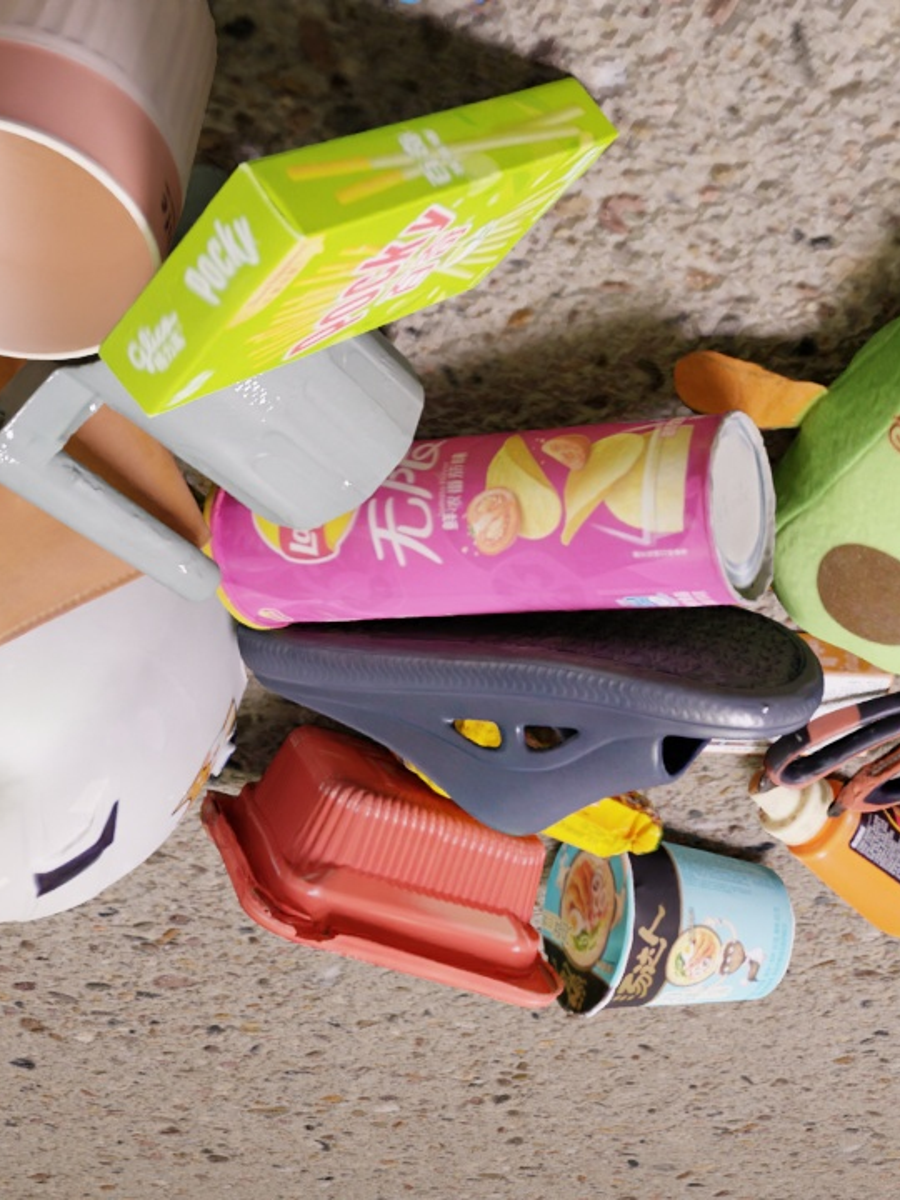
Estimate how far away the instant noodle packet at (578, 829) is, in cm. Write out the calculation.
Edge pixels: (410, 764), (633, 854)
True size across the line of sight ≈ 11.9 cm
Size in pixels = √((633 − 410)² + (854 − 764)²) = 240 px
Focal length ≈ 1530 px
Depth = focal length × true size / size in pixels = 1530 × 11.9 / 240 = 75.9 cm
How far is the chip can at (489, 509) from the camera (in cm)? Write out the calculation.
Edge pixels: (208, 542), (774, 509)
True size across the line of sight ≈ 21.3 cm
Size in pixels = √((774 − 208)² + (542 − 509)²) = 567 px
Depth = focal length × true size / size in pixels = 1530 × 21.3 / 567 = 57.5 cm
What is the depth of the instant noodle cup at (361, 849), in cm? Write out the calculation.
Edge pixels: (202, 803), (535, 897)
True size across the line of sight ≈ 17.3 cm
Size in pixels = √((535 − 202)² + (897 − 803)²) = 346 px
Depth = focal length × true size / size in pixels = 1530 × 17.3 / 346 = 76.5 cm
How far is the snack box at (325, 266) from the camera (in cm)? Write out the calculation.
Edge pixels: (109, 335), (617, 132)
True size across the line of sight ≈ 16.0 cm
Size in pixels = √((617 − 109)² + (335 − 132)²) = 547 px
Depth = focal length × true size / size in pixels = 1530 × 16.0 / 547 = 44.8 cm
